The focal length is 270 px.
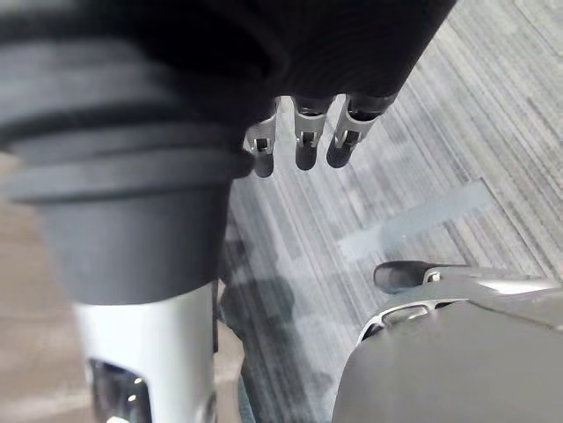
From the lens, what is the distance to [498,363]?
0.116 metres

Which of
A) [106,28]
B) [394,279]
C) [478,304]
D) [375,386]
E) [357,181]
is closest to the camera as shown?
[106,28]

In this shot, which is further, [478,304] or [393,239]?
[393,239]

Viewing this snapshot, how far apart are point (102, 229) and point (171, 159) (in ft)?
0.048

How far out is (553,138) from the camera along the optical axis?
1.585 feet

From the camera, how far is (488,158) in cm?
51.5

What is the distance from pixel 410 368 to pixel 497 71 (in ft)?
2.224

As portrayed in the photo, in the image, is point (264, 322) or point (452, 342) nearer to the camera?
point (452, 342)

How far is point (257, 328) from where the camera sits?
23.77 inches

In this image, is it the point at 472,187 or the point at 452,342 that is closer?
the point at 452,342

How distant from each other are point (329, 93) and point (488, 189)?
0.569m

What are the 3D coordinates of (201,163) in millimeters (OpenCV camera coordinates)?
(-12, -10, 44)

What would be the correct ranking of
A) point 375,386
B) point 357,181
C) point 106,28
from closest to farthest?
point 106,28
point 375,386
point 357,181

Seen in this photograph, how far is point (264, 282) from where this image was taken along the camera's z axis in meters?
0.619

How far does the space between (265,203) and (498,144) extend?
490mm

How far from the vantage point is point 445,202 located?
0.526 meters

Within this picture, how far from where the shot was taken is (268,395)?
22.32 inches

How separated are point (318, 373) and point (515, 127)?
0.619 meters

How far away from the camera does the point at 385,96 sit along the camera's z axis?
4.26 inches

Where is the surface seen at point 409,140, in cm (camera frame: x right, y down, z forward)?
(28.9, -17.6, 57.1)

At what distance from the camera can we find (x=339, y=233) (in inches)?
22.97

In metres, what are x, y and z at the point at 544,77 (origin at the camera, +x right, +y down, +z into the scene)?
(0.528, -0.285, 0.505)

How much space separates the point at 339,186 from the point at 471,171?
253 millimetres
